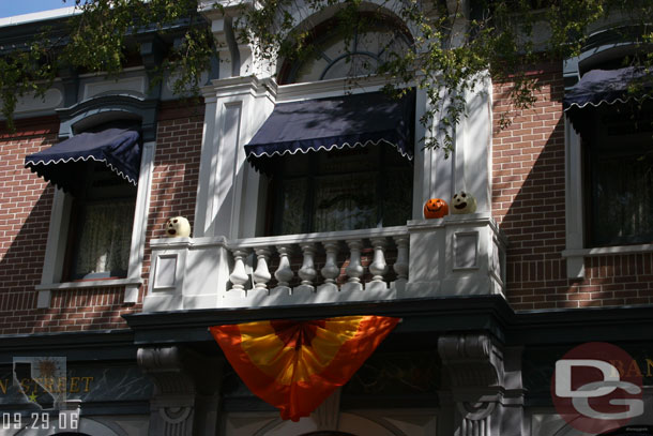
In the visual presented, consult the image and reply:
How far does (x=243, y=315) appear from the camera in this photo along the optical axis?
12.7 m

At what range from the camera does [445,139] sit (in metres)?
12.6

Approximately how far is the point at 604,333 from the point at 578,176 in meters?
2.09

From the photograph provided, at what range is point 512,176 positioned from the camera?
13.3m

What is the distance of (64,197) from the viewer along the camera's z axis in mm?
15727

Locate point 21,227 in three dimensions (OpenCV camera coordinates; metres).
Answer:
(-4.69, 0.15, 15.84)

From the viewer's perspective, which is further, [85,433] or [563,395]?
[85,433]

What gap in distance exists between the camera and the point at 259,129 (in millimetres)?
14375

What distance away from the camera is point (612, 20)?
1337cm

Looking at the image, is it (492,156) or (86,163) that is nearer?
(492,156)

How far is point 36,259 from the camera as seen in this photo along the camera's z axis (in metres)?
15.5

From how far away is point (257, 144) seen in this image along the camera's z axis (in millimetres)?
13812

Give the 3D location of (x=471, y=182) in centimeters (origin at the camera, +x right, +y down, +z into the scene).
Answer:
(184, -45, 1304)

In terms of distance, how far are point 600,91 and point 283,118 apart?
4.37 metres

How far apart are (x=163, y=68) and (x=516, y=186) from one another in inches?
202

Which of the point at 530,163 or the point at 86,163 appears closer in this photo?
the point at 530,163

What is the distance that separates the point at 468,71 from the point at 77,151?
619 centimetres

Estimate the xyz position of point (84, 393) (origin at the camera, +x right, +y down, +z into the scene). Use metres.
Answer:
(-3.37, 2.44, 14.30)

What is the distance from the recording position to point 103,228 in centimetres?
1567

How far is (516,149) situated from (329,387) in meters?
4.04

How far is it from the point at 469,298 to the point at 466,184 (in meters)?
1.88
